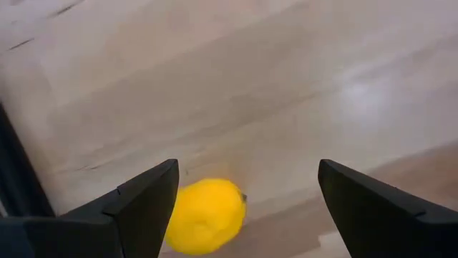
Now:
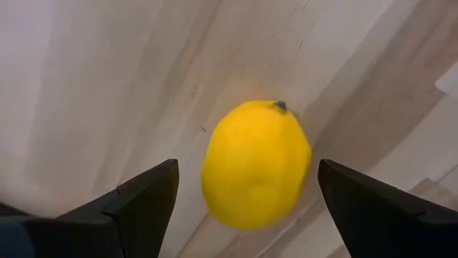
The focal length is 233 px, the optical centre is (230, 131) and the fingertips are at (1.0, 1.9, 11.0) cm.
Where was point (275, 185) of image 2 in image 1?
[214, 230]
